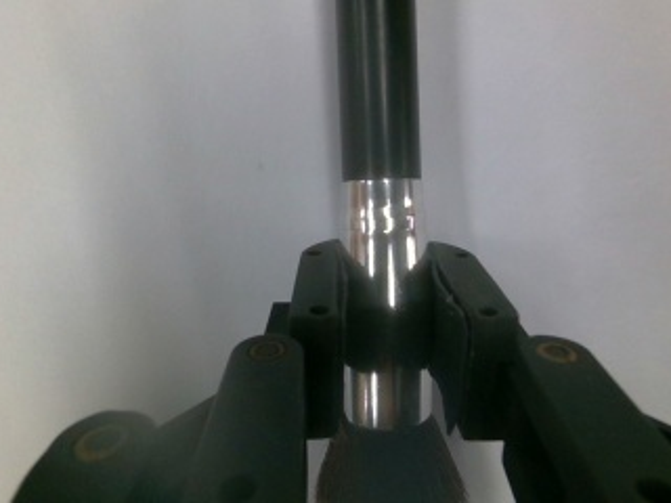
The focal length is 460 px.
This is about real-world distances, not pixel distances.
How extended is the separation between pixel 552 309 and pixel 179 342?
9.8 cm

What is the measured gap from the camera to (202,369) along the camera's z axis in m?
0.12

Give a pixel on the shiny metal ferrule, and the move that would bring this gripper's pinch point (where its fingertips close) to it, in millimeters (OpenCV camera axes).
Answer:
(380, 237), offset (-2, -9, -29)

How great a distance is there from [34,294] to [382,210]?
0.10 meters

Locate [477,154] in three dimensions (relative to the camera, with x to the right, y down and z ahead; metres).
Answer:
(0.035, -0.024, 0.113)

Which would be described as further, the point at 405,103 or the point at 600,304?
the point at 600,304

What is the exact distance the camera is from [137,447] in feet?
0.18

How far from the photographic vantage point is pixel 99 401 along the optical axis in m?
0.13

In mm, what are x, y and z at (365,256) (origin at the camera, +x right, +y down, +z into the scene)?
(6, 1, 84)

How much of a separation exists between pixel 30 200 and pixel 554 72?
0.455 ft

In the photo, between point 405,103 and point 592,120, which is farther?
point 592,120

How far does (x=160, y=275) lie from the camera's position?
12.1cm

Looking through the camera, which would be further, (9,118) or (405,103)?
(9,118)

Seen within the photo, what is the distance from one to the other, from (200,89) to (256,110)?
0.051 feet

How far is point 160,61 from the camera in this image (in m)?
0.12

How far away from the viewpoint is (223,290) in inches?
4.75

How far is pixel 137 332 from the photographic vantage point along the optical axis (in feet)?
0.41

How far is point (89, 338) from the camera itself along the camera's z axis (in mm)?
124
